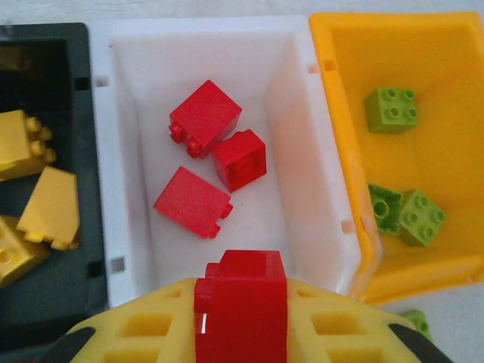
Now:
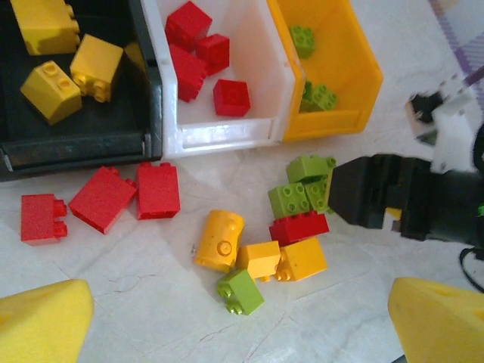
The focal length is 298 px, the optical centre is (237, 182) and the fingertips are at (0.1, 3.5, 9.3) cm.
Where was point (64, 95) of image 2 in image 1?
[7, 269]
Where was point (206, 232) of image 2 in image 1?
out of view
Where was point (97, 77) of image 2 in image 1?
[55, 235]
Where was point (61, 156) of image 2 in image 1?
out of view
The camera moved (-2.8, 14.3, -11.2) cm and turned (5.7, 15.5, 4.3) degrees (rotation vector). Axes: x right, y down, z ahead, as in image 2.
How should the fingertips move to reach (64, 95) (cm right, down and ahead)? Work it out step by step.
Same point in image 1: (7, 269)
Lens distortion: small
Without the rotation = (7, 269) rotated by (-5.7, -15.5, -4.3) degrees = (-166, 365)
Parallax in y = 365 − 95 = 270 px
Pixels from centre = 365 − 182 = 183 px
Depth = (focal length × move down − pixels from centre × move ahead) / parallax = (298 × 14.3 − 183 × (-11.2)) / 270 = (4261.4 − (-2049.6)) / 270 = 6311 / 270 = 23.4 cm
Right of the camera ≈ -13.8 cm
Down from the camera ≈ -6.9 cm
From the fingertips = (right, down, depth) − fingertips = (-13.8, -6.9, 23.4) − (0.1, 3.5, 9.3) = (-13.9, -10.4, 14.1) cm
Between the fingers? no
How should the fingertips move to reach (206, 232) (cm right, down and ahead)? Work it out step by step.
Same point in image 1: out of view, so can't triangulate
Depth ≈ 25.7 cm
Right of the camera = (x − centre x) × depth / focal length = (206 − 237) × 25.7 / 298 = -2.7 cm
Down from the camera = (y − centre y) × depth / focal length = (232 − 182) × 25.7 / 298 = 4.3 cm
From the fingertips = (right, down, depth) − fingertips = (-2.7, 4.3, 25.7) − (0.1, 3.5, 9.3) = (-2.8, 0.8, 16.4) cm
Between the fingers? no
